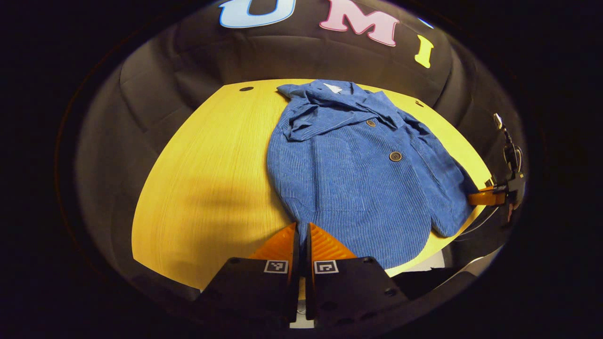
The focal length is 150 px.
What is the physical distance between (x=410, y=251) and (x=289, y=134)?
0.26 meters

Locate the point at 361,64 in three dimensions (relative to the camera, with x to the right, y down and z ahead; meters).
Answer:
(0.275, -0.565, 0.489)

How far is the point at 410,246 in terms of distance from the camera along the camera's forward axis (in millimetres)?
119

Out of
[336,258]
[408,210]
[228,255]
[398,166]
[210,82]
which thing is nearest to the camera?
[336,258]

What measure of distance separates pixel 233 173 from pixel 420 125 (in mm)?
436

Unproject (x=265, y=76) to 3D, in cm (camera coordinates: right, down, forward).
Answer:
(-16.4, -48.6, 53.6)

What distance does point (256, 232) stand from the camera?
14.6cm

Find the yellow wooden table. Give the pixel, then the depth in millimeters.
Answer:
(212,165), 207 millimeters

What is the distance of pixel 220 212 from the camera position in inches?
6.22

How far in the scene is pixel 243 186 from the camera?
185mm

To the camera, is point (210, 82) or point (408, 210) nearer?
point (408, 210)

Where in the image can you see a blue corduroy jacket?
(358, 179)

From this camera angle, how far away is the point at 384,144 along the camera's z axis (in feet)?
0.78

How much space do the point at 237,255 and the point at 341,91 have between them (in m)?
0.58

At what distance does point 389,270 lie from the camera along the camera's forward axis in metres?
0.11

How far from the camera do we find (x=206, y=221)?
0.15 metres

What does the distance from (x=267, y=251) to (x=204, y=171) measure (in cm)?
17.8

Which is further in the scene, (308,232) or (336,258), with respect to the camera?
(308,232)

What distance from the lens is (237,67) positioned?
0.46 metres
